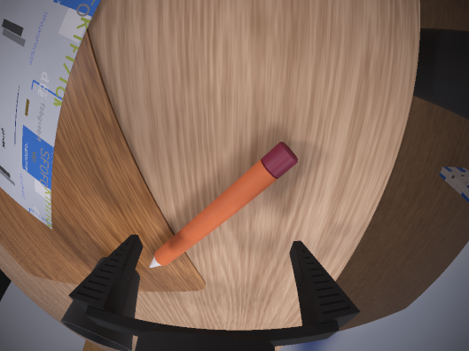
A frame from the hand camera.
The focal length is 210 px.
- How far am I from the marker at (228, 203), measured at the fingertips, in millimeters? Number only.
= 33
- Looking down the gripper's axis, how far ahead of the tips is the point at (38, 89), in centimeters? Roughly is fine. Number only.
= 2
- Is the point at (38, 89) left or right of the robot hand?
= left
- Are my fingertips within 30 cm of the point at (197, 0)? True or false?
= True.
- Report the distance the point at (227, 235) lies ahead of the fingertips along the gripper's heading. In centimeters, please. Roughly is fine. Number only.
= 2
